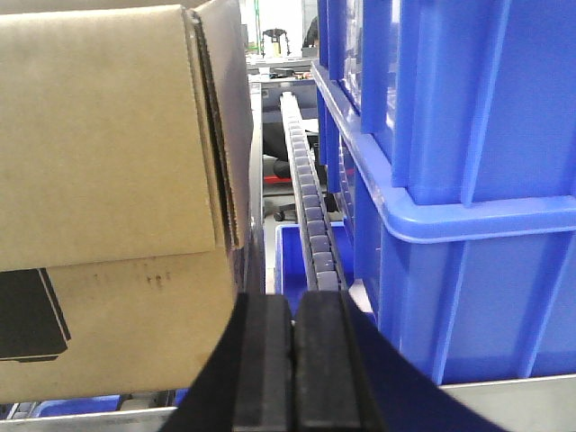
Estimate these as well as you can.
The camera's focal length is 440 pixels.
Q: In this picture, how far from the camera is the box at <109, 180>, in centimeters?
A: Roughly 25.4 cm
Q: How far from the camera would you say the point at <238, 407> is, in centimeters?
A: Roughly 7.3 cm
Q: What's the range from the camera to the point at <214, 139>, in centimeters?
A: Roughly 26.0 cm
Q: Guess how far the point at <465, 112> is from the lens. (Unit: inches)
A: Roughly 9.9 in
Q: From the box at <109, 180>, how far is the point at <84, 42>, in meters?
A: Roughly 0.073 m
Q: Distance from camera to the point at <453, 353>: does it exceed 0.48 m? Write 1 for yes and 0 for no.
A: 0
